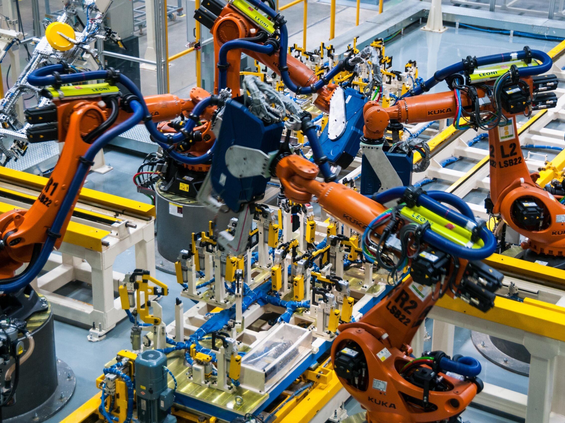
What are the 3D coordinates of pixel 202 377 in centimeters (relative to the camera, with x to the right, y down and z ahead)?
(-52, 108, 542)

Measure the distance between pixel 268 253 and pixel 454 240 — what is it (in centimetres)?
274

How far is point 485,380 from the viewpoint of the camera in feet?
21.7

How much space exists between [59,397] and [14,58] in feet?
16.1

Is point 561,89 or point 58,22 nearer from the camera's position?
point 58,22

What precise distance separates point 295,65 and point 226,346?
11.6 ft

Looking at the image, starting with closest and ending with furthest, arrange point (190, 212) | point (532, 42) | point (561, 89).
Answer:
1. point (190, 212)
2. point (561, 89)
3. point (532, 42)

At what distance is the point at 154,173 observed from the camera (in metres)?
8.44

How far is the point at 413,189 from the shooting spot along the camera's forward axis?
436 centimetres

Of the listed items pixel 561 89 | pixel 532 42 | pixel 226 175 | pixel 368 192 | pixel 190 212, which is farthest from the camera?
pixel 532 42

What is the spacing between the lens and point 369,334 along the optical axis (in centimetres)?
476

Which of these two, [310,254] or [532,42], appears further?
[532,42]

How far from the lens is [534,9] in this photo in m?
16.3

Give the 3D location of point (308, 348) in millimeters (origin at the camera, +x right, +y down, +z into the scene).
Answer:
(182, 960, 5848)

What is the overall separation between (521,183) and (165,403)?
349 centimetres

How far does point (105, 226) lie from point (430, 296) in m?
3.56

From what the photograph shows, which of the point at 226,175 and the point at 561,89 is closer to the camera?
the point at 226,175

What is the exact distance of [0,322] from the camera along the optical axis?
208 inches

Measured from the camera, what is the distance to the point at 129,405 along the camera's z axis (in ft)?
17.5

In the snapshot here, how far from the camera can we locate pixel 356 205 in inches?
180

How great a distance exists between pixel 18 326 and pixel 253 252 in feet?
7.10

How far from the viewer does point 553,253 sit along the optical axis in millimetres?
6995

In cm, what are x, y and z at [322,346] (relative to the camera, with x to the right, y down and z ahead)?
(29, 96, 590)
